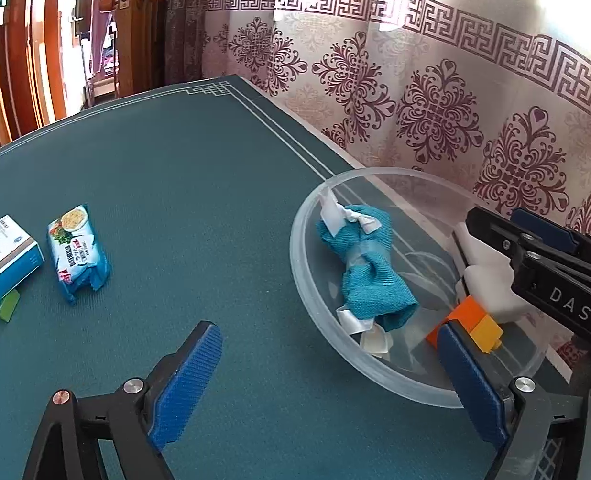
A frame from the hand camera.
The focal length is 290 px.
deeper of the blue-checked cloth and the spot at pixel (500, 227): not found
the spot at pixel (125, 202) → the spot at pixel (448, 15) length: 399 mm
